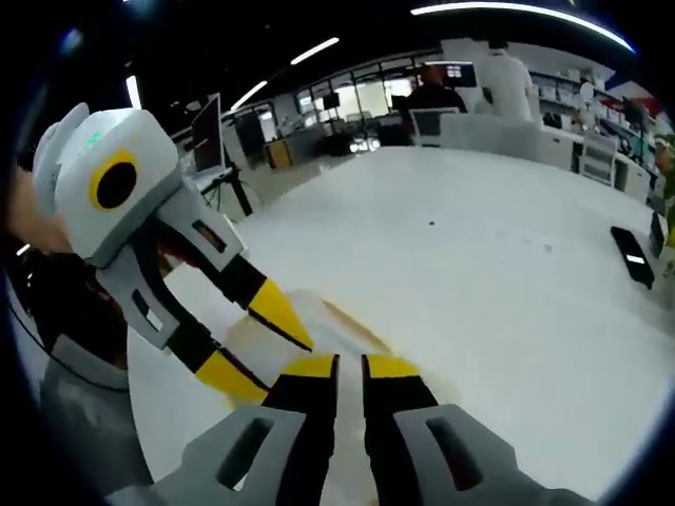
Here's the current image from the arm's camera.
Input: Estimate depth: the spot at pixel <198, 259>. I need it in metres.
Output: 0.109
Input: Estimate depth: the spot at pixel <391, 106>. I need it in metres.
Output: 4.368
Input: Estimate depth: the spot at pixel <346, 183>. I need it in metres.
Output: 0.626
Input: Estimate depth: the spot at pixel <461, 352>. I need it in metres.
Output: 0.180
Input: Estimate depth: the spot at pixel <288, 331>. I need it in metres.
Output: 0.118
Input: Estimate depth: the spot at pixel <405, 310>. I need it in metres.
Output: 0.238
